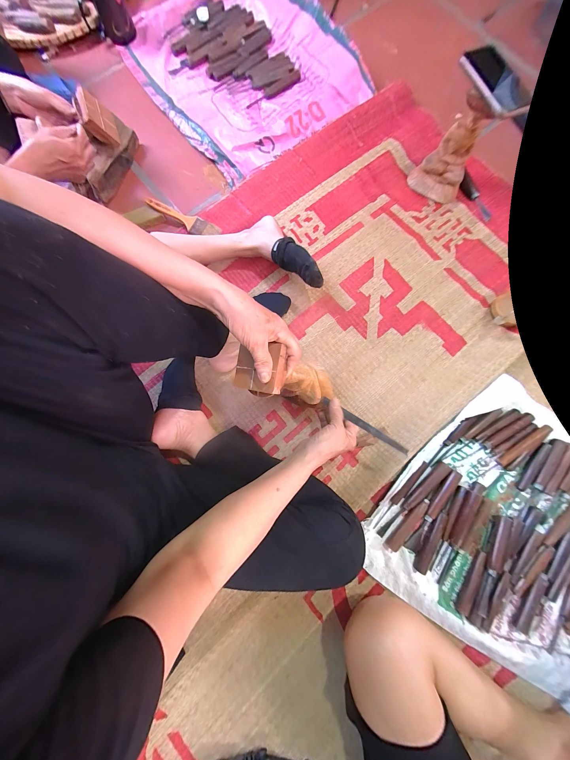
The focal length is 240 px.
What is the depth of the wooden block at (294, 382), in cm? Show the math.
Opposite edges: (235, 369), (332, 387)
Actual span: about 16.6 cm
Span in the image = sqrt((332 - 235)^2 + (387 - 369)^2) = 99 px
Distance from the camera = focal length * actual span / span in the image = 240 * 16.6 / 99 = 40.2 cm
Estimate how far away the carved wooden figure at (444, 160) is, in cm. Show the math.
Opposite edges: (463, 115), (432, 201)
Actual span: about 20.3 cm
Span in the image = sqrt((463 - 432)^2 + (201 - 115)^2) = 91 px
Distance from the camera = focal length * actual span / span in the image = 240 * 20.3 / 91 = 53.5 cm
